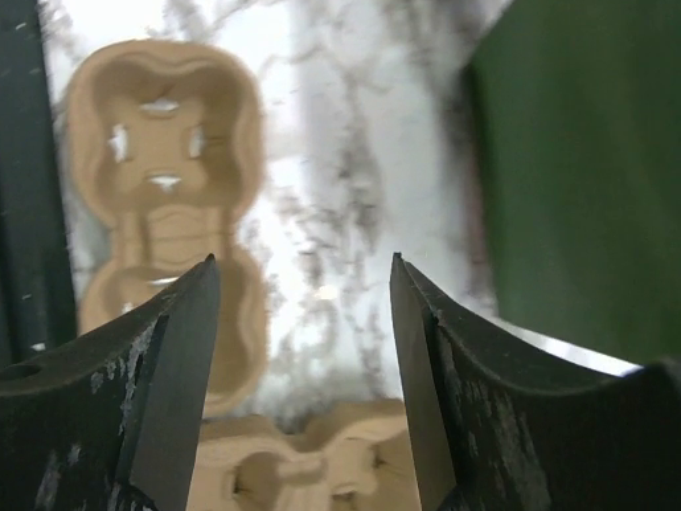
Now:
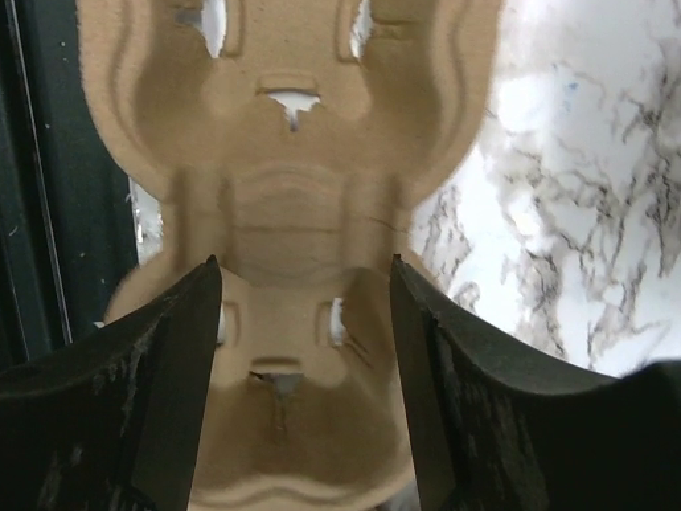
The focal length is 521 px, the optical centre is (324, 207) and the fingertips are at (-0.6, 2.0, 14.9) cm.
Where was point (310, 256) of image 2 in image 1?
[189, 252]
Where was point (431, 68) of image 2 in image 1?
[236, 156]
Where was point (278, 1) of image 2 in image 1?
[152, 131]
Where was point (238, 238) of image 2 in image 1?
[152, 246]
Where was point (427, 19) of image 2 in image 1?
[229, 135]
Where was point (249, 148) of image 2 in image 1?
[149, 202]
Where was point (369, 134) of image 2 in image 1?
[208, 191]
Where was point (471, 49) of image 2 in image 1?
[252, 147]
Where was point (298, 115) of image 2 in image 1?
[170, 186]
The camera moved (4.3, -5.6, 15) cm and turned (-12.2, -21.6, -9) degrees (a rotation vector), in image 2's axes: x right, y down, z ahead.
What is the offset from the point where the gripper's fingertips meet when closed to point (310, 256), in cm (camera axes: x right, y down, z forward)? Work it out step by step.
Match in image 1: (189, 252)
Lens distortion: small
Without the rotation = (189, 252) rotated by (12.2, 21.6, 9) degrees = (392, 134)
Parallax in y = 134 − 256 = -122 px
Pixels from centre = 134 − 207 = -73 px
Depth = (focal length × move down − pixels from centre × move ahead) ÷ parallax = (521 × (-5.6) − (-73) × 15) ÷ (-122) = (-2917.6 − (-1095)) ÷ (-122) = -1822.6 ÷ (-122) = 14.9 cm
Right of the camera = (x − centre x) × depth ÷ focal length = (310 − 324) × 14.9 ÷ 521 = -0.4 cm
Down from the camera = (y − centre y) × depth ÷ focal length = (256 − 207) × 14.9 ÷ 521 = 1.4 cm
Offset = (right, down, depth) − fingertips = (-0.4, 1.4, 14.9) − (-0.6, 2.0, 14.9) = (0.2, -0.6, 0.0) cm
Would closing now pinch that exact spot? yes
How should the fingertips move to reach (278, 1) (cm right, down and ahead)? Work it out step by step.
Match in image 1: (152, 131)
Lens distortion: small
Without the rotation = (152, 131) rotated by (12.2, 21.6, 9) degrees = (373, 7)
Parallax in x = 373 − 278 = 95 px
Pixels from centre = 373 − 324 = 49 px
Depth = (focal length × move right − pixels from centre × move ahead) ÷ parallax = (521 × 4.3 − 49 × 15) ÷ 95 = (2240.3 − 735) ÷ 95 = 1505.3 ÷ 95 = 15.8 cm
Right of the camera = (x − centre x) × depth ÷ focal length = (278 − 324) × 15.8 ÷ 521 = -1.4 cm
Down from the camera = (y − centre y) × depth ÷ focal length = (1 − 207) × 15.8 ÷ 521 = -6.2 cm
Offset = (right, down, depth) − fingertips = (-1.4, -6.2, 15.8) − (-0.6, 2.0, 14.9) = (-0.8, -8.2, 0.9) cm
Would closing now pinch that exact spot? no
